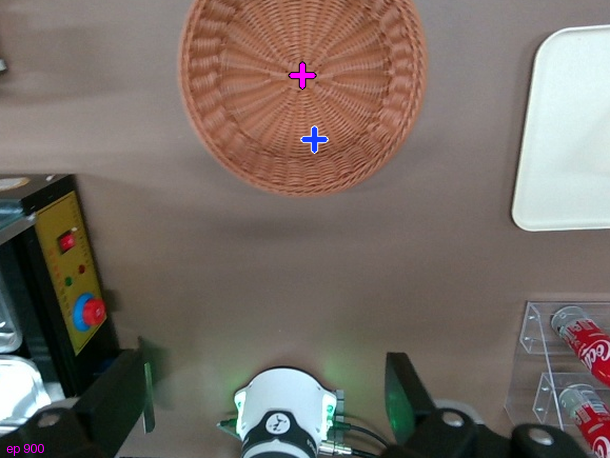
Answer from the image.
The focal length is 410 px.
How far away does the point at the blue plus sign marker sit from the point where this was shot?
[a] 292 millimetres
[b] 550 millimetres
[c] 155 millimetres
b
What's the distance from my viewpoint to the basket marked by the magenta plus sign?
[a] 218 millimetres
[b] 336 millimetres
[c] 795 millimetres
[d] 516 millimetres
d
